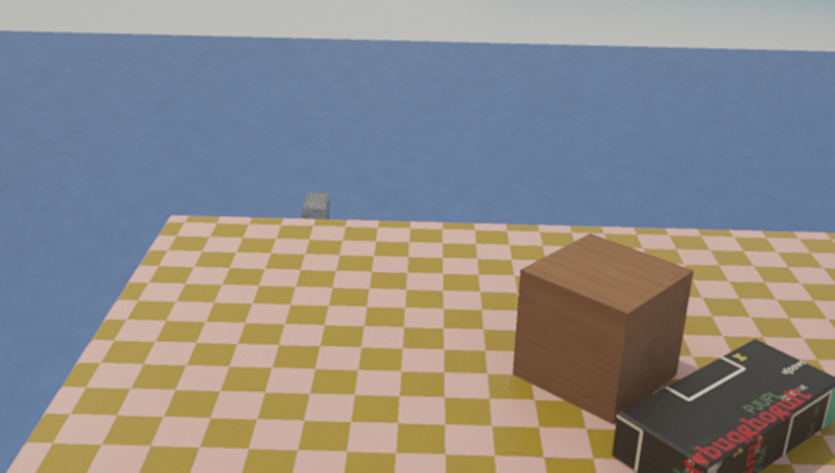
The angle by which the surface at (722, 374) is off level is 0 deg.
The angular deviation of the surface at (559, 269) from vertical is 90 deg.
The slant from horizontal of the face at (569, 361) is 90 deg.
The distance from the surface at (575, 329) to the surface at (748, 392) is 6 cm.
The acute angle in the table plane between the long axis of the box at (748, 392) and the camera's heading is 51 deg.
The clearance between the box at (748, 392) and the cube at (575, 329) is 1 cm.
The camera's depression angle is 25 deg.
